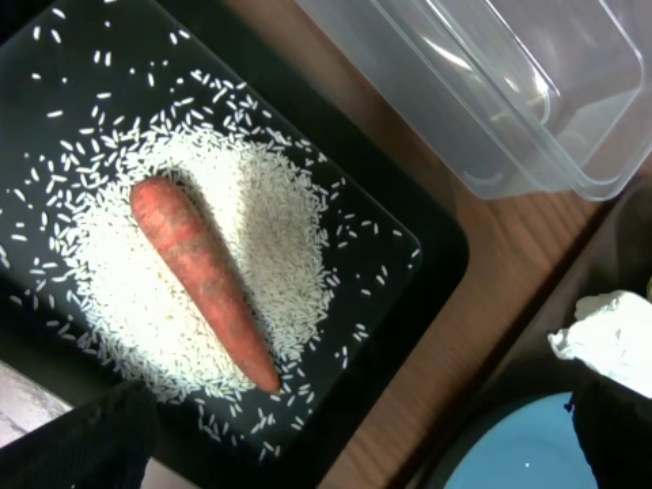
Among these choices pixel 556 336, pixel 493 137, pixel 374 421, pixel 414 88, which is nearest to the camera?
pixel 493 137

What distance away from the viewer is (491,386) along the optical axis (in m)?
0.288

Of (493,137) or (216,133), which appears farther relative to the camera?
(216,133)

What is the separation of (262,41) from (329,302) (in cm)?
14.7

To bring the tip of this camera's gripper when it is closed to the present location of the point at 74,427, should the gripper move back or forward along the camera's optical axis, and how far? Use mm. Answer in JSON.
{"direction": "back", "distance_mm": 21}

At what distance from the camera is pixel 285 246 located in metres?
0.260

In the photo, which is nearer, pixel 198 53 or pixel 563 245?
pixel 198 53

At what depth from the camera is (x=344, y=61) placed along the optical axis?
27.7 cm

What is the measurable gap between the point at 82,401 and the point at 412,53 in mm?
236

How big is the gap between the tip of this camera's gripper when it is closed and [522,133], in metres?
0.169

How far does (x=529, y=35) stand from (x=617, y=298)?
190 millimetres

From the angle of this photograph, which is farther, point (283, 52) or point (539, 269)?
point (539, 269)

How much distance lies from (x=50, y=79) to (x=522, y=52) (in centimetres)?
29.7

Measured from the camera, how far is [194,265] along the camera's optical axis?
0.739 ft

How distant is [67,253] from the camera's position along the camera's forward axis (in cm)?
23.4

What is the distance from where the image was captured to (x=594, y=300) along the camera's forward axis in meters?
0.286

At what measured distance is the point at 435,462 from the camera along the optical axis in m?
0.277

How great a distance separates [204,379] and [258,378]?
3.1 cm

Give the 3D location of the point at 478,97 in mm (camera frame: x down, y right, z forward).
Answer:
(-73, 75, 211)

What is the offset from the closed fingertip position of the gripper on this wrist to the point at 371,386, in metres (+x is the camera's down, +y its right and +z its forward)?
(0.046, 0.019, 0.153)

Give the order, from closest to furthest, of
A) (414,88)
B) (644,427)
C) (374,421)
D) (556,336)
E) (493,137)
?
(644,427) → (493,137) → (414,88) → (374,421) → (556,336)

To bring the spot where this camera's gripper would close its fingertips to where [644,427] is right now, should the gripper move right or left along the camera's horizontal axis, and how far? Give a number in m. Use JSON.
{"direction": "right", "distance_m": 0.046}

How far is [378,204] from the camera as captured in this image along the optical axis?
10.86 inches

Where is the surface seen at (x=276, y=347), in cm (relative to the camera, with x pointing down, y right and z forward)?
(5.9, -2.8, 25.6)

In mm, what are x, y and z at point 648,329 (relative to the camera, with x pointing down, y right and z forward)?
(54, 206, 263)

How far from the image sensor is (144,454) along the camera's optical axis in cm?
9.4

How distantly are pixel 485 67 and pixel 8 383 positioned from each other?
275 millimetres
